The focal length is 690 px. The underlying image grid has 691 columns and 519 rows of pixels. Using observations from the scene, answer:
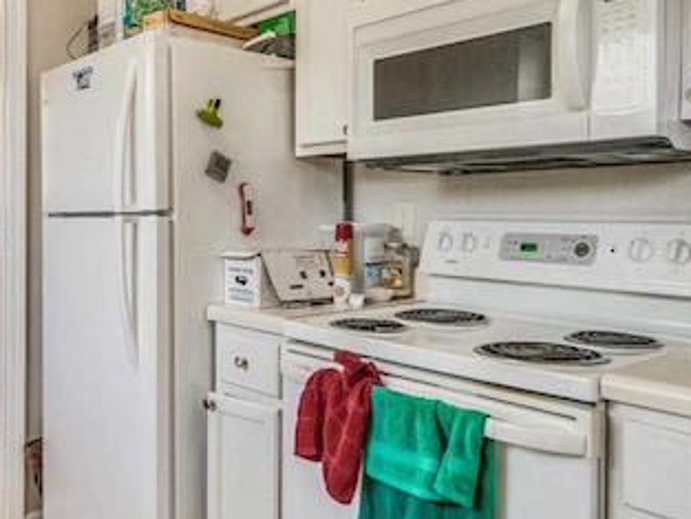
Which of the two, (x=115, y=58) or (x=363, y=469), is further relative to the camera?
(x=115, y=58)

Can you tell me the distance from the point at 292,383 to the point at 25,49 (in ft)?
5.67

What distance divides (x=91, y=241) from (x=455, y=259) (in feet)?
3.72

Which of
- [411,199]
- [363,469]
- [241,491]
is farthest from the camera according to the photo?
[411,199]

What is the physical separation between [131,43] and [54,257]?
2.84ft

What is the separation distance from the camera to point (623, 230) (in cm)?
180

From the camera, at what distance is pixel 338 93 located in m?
2.04

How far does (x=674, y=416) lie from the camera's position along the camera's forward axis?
1.18m

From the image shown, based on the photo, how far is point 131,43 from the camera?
193cm

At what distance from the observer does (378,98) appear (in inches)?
74.0

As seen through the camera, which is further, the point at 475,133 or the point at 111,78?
the point at 111,78

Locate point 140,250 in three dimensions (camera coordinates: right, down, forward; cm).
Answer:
(-60, -3, 194)

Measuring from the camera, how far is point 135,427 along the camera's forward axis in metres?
1.99

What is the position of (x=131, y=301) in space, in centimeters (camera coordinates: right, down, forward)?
(-63, 12, 196)

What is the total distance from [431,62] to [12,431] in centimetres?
203

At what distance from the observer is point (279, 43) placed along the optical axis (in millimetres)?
2155

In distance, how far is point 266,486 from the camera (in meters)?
1.85

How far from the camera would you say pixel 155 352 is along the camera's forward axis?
1.92 metres

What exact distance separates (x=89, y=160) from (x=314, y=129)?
73cm

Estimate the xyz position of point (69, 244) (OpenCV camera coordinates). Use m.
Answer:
(-0.94, -0.05, 2.26)

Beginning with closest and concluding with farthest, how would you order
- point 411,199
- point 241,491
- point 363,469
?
point 363,469
point 241,491
point 411,199

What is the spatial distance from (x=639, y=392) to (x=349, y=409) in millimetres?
578

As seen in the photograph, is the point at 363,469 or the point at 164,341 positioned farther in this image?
the point at 164,341
